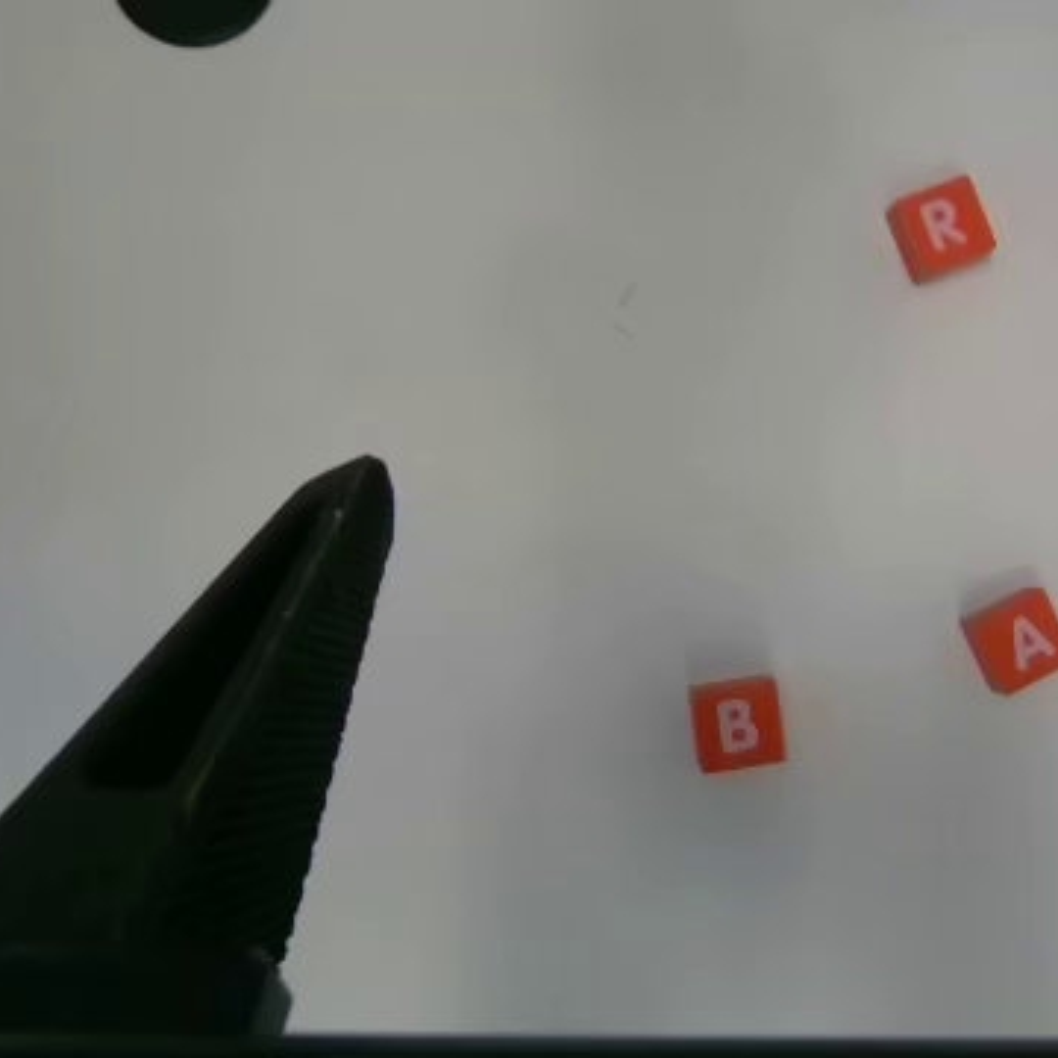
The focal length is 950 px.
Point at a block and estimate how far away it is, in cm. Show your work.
Position in the image: (936, 218)
Edge pixels: (897, 246), (982, 213)
Size in pixels = sqrt((982 - 897)^2 + (246 - 213)^2) = 91 px
Real size ≈ 3.3 cm
Depth = focal length * real size / size in pixels = 950 * 3.3 / 91 = 34.5 cm
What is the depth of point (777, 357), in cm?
35.2
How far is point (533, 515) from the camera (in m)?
0.340
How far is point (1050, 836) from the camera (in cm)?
35.2
